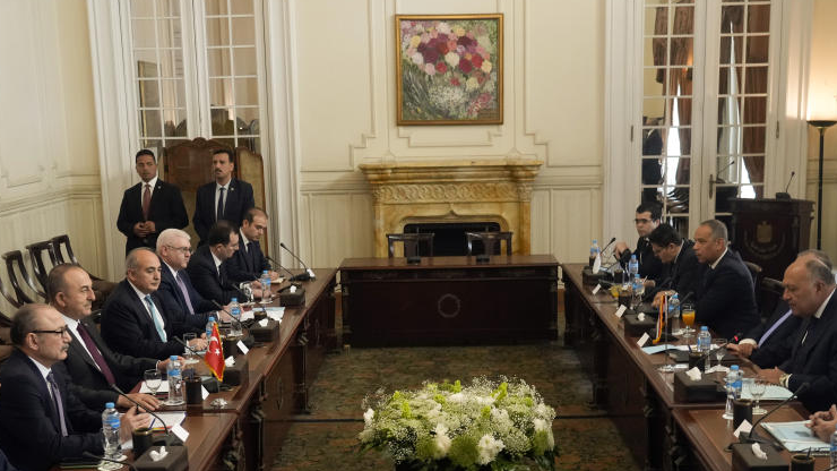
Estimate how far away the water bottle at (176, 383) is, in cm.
455.9
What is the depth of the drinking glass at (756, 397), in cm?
450.0
